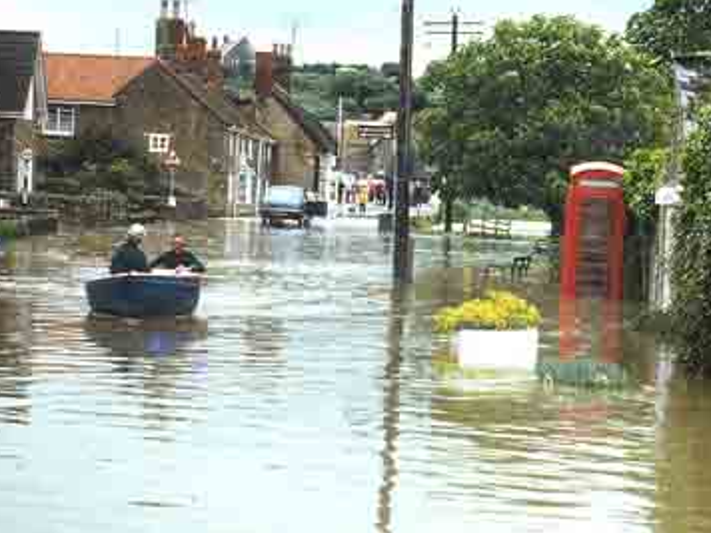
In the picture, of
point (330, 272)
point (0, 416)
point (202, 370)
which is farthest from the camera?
point (330, 272)

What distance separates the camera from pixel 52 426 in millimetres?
15630

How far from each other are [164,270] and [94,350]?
6.26 m

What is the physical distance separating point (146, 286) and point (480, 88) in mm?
28974

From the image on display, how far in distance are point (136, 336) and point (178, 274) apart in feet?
12.1

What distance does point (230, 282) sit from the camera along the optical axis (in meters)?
38.4

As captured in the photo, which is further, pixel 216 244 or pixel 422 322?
pixel 216 244

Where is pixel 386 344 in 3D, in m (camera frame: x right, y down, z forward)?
(0.40, 1.00, 24.99)

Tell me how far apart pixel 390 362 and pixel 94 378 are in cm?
418

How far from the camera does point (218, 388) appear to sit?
1901 centimetres

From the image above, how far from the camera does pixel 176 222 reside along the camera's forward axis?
7959 cm

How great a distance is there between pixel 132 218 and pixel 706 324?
58239 mm

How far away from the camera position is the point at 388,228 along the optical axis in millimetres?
79474

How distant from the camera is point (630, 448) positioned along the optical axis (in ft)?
51.4

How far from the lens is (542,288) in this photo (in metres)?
40.2

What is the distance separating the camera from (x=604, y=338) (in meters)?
27.5

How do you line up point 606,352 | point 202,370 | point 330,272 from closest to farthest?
point 202,370 → point 606,352 → point 330,272

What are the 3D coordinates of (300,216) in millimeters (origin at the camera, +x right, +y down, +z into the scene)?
(-2256, -2053, 80046)

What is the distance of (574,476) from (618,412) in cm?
434

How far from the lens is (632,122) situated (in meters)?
53.7

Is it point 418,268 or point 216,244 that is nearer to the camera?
point 418,268

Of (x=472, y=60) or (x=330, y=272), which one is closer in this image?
(x=330, y=272)

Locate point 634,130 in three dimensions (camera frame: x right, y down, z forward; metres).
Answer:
(7.76, -3.78, 53.92)
